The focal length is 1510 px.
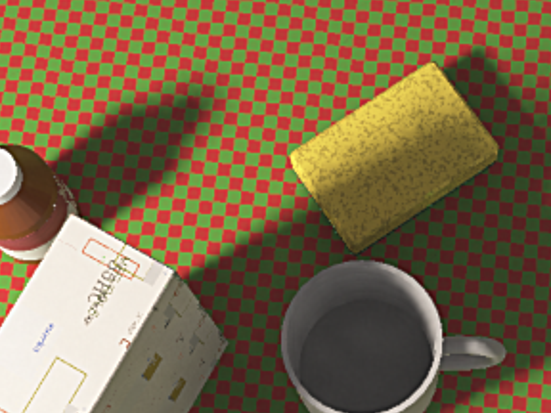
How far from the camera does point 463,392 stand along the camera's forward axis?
0.908 metres

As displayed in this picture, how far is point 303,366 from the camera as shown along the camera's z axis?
0.917m

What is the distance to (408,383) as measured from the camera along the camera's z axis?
0.909 metres

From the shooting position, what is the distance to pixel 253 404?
0.918 m

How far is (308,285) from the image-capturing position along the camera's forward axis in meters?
0.826

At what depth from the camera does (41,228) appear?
0.885 m
